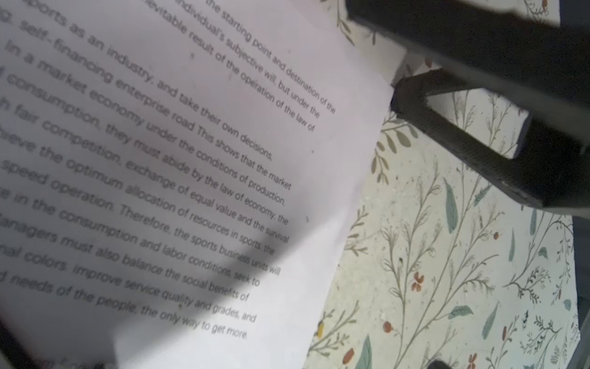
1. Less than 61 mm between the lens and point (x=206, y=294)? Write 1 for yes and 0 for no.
0
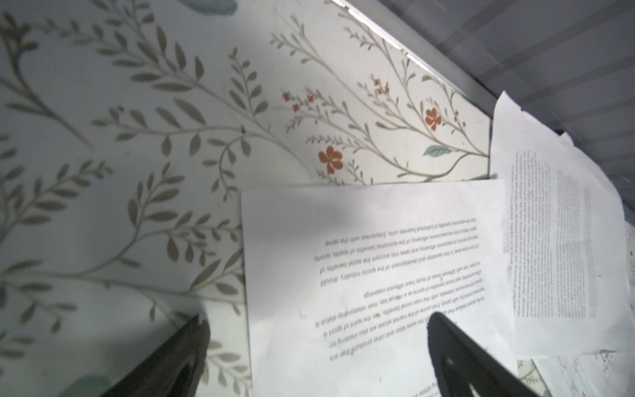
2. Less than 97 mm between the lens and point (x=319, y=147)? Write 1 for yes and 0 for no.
0
